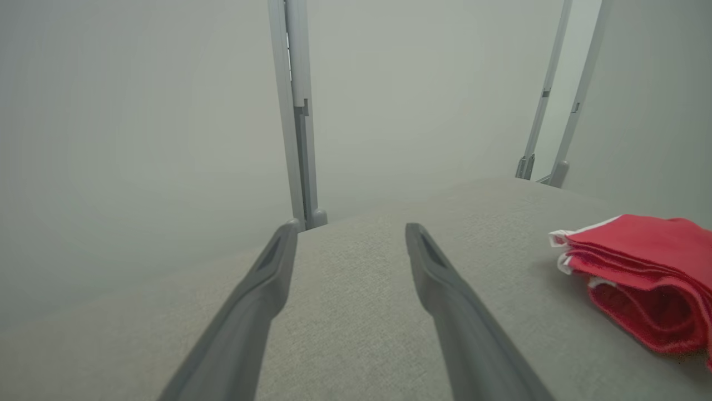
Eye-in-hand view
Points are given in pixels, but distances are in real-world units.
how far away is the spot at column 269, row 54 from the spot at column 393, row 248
It's about 42 cm.
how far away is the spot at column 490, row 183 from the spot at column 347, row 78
It's about 37 cm.
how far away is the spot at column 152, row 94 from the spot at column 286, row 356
It's about 45 cm.
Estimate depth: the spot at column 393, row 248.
Somewhere near 32 cm.
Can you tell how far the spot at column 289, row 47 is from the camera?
51 cm, roughly.
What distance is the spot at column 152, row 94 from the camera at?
It's about 41 cm away.
